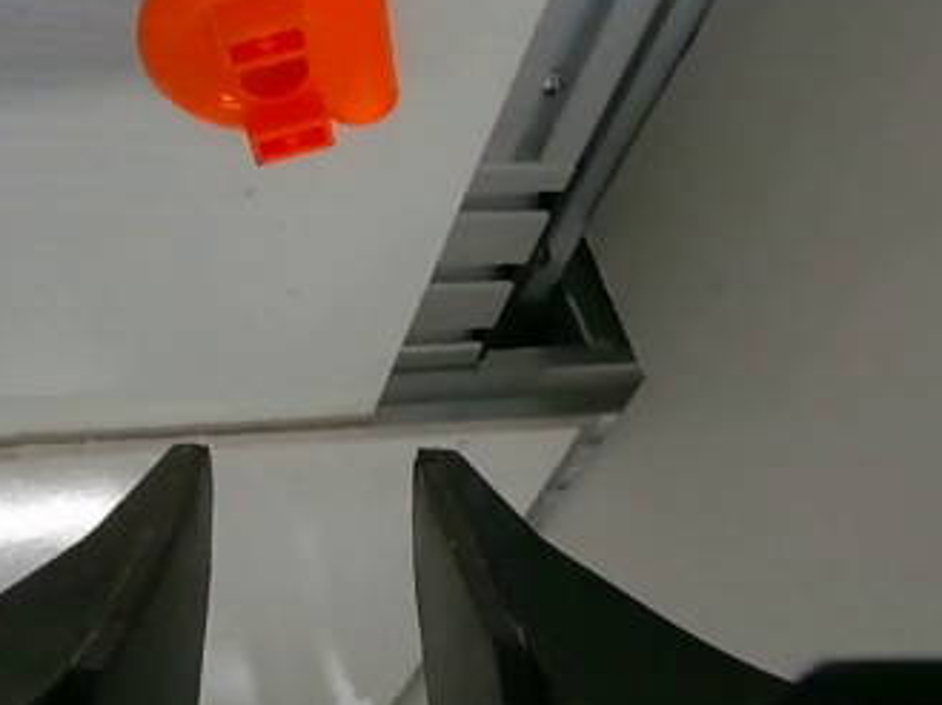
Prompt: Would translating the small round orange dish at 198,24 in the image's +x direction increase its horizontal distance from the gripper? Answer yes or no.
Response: No

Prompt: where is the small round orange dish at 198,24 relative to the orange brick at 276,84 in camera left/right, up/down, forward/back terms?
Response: Left by 1.4cm; up by 1.0cm; back by 0.6cm

